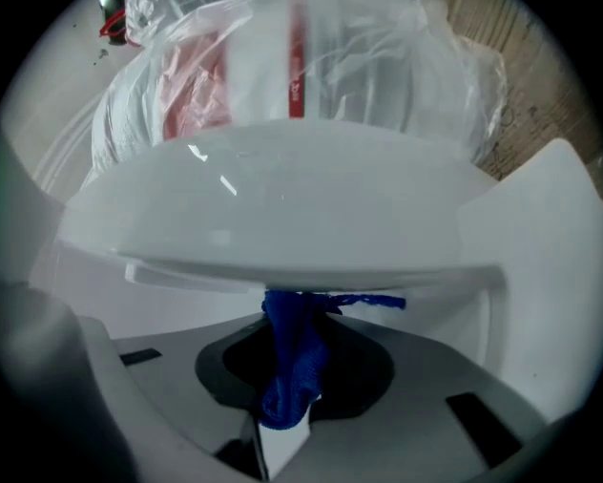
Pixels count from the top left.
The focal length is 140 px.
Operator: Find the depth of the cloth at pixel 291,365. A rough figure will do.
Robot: About 8 centimeters.
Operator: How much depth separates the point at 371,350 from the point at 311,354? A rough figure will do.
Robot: 2 centimeters more distance.
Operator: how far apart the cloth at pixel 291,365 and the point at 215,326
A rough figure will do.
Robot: That's roughly 5 centimeters.
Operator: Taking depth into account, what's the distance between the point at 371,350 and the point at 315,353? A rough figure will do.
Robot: Estimated: 4 centimeters.
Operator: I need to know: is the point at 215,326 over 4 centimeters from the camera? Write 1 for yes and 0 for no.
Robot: 1
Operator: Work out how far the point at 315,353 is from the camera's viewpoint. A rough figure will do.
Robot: I'd say 8 centimeters.
